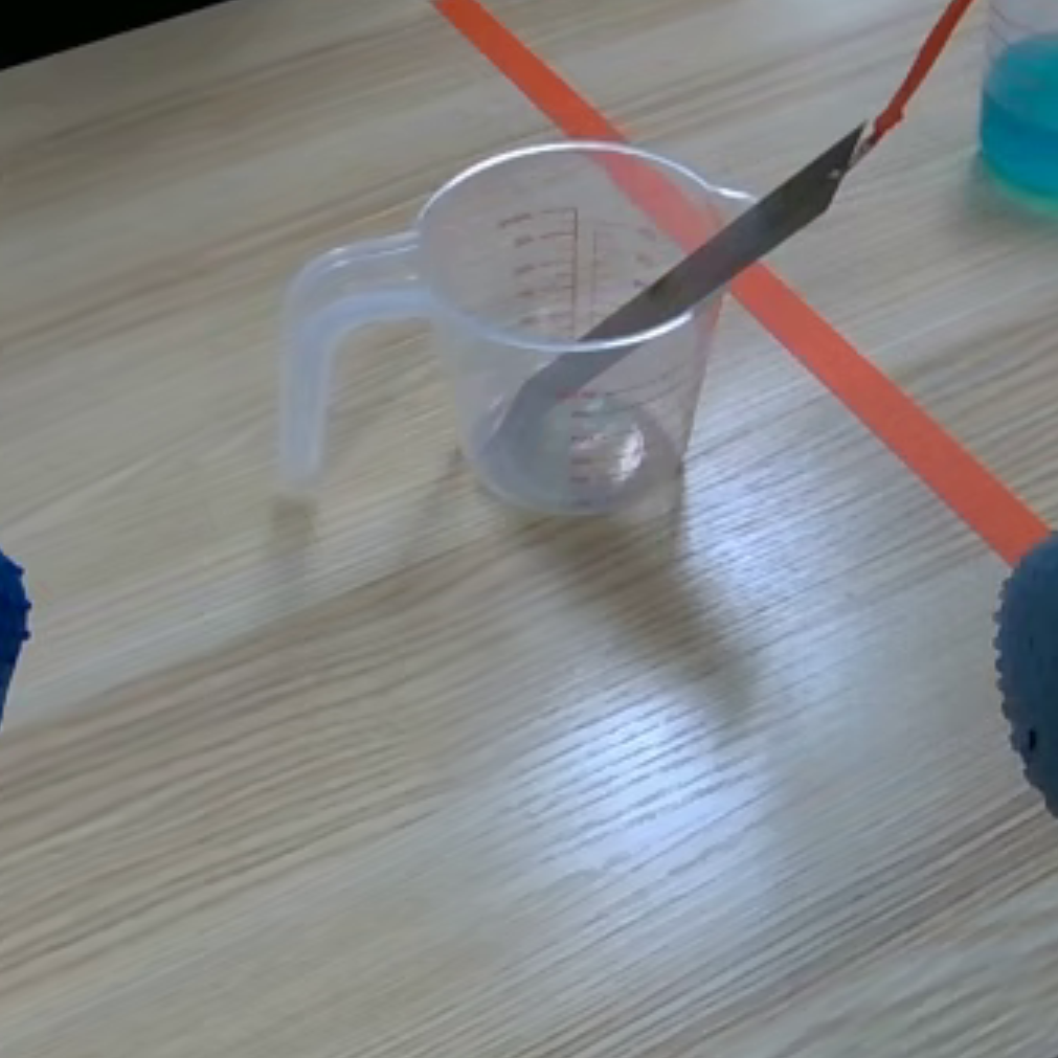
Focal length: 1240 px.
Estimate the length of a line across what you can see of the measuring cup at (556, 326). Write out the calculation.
Physical span ≈ 12.1 cm
Edge pixels: (286, 302), (712, 340)
Apparent span = √((712 - 286)² + (340 - 302)²) = 428 px
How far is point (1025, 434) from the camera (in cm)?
39.7
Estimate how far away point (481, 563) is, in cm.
38.8
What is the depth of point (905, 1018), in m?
0.288
